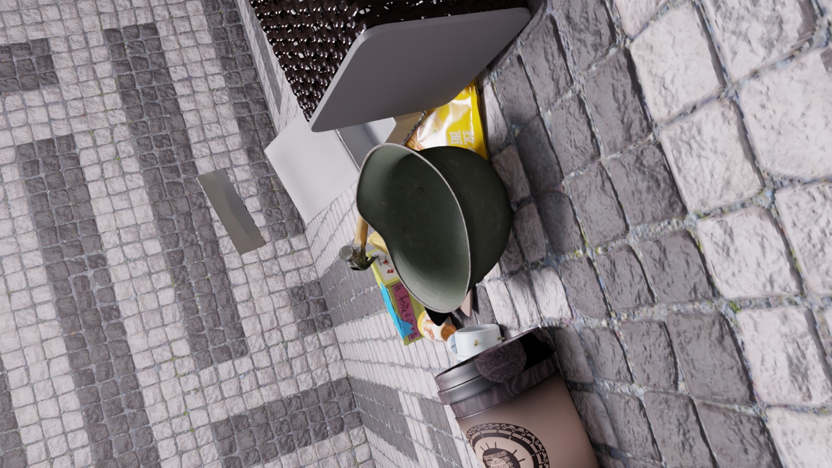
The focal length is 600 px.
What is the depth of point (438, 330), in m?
1.164
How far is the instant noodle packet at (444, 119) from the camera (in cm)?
91.7
